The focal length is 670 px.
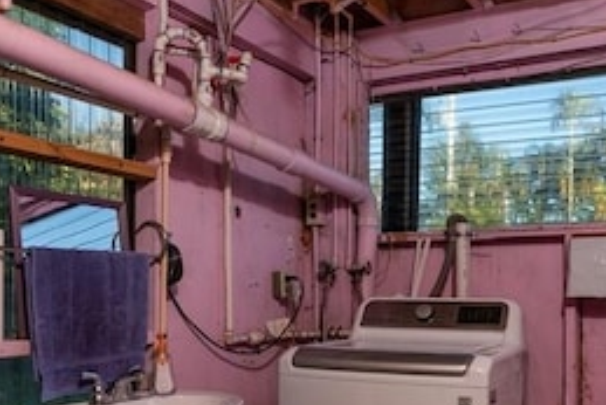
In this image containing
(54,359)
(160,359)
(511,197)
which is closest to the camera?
(54,359)

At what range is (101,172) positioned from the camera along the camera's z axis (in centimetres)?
214

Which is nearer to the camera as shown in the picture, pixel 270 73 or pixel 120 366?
pixel 120 366

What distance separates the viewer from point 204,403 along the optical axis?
6.71 feet

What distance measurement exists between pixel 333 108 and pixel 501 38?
0.78 m

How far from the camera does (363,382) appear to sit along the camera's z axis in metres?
2.02

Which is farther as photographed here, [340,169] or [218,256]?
[340,169]

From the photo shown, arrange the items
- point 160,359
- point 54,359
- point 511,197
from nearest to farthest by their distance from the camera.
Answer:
1. point 54,359
2. point 160,359
3. point 511,197

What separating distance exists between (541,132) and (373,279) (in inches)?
37.1

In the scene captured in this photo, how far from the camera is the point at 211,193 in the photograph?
2.50 metres

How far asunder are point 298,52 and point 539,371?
1.69 meters

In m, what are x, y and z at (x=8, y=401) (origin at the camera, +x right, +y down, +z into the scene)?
(-0.79, 0.55, 1.84)

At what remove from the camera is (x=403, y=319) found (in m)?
2.43

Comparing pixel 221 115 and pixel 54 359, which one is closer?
pixel 54 359

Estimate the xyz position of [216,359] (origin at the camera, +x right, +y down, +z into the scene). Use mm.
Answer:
(-310, 584, 2436)

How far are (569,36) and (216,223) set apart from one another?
1569 mm

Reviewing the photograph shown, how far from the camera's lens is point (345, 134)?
311cm

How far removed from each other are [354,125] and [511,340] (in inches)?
51.9

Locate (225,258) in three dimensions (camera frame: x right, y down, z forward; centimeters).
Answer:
(-27, 22, 247)

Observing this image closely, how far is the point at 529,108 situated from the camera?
279 centimetres

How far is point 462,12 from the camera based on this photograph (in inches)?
117

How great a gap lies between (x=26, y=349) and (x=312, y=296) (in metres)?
1.40

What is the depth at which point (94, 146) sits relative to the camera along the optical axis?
7.30 feet
